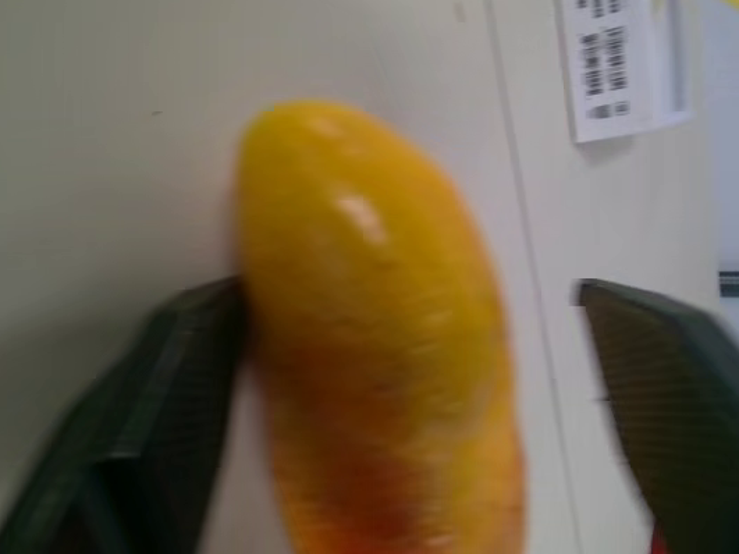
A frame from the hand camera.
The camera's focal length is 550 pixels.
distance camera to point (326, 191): 8 centimeters
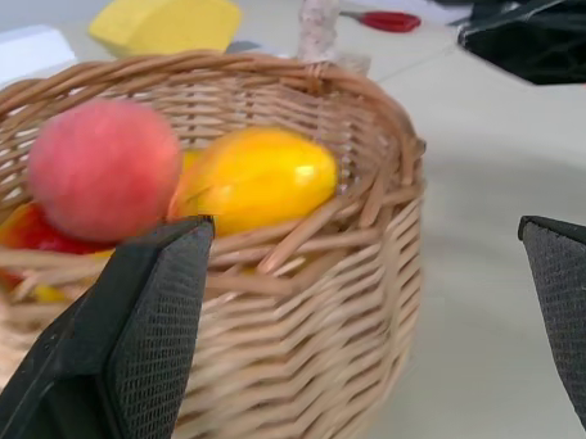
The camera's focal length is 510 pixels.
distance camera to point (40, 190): 21 centimeters
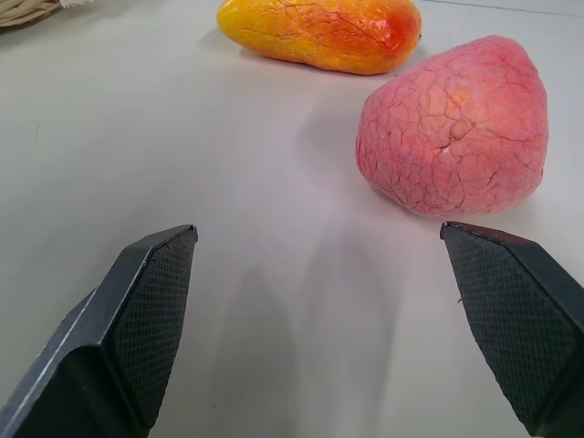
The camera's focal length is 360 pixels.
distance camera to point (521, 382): 7 centimeters
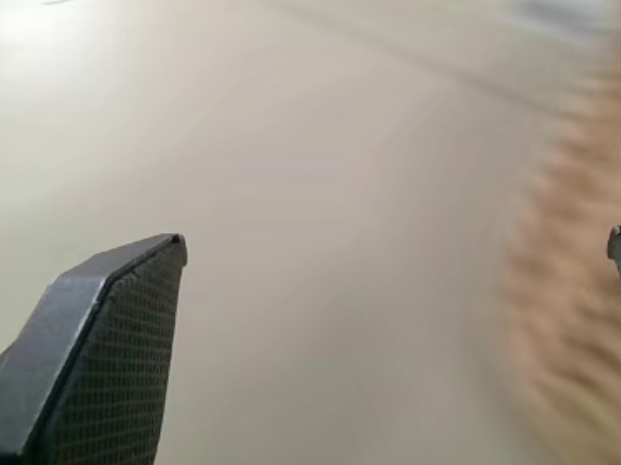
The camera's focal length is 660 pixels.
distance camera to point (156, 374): 9 centimeters
